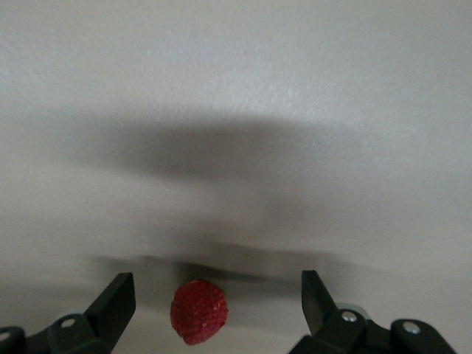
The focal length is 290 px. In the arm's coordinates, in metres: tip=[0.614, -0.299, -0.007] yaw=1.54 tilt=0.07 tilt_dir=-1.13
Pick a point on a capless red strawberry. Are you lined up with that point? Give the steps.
Capless red strawberry: at (198, 311)
Spot straight below the gripper: (219, 282)
Gap right in the picture ≈ -0.009 m
Gap up in the picture ≈ -0.008 m
Picture right, in the arm's axes = (cos(yaw), sin(yaw)) = (cos(1.54), sin(1.54)) = (0.031, 1.000)
Picture up, in the arm's axes = (-sin(yaw), cos(yaw)) = (-1.000, 0.031)
Move = gap right × picture right + gap up × picture up = -0.009 × (0.031, 1.000) + (-0.008) × (-1.000, 0.031) = (0.008, -0.009) m
Target = tip + move = (0.614, -0.299) + (0.008, -0.009) = (0.622, -0.308) m
Length of the move = √(0.008² + (-0.009)²) = 0.012 m
Lined up (within 0.02 m)? 0.012 < 0.02, so yes
